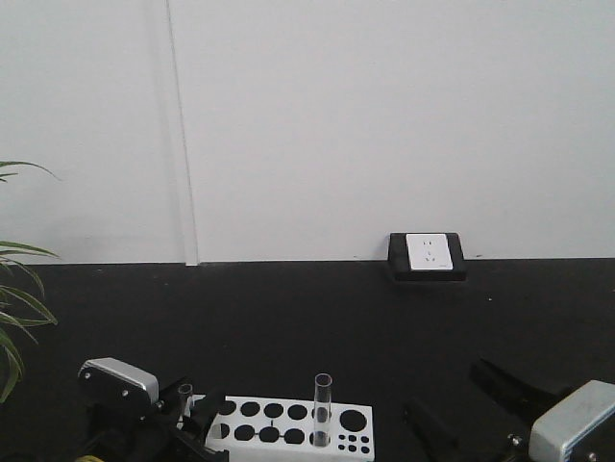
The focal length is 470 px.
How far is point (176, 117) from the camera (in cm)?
90.5
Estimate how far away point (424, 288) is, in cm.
96.8
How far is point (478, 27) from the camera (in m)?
0.864
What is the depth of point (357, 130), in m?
0.935
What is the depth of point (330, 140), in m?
0.943
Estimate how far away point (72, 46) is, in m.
0.862
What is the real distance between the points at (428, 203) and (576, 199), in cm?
31.7
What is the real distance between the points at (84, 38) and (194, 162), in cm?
29.2
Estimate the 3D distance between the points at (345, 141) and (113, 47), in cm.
46.5
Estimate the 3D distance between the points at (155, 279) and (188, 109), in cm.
35.8
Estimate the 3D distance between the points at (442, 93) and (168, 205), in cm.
59.8
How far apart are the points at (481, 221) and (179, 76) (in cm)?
69.2
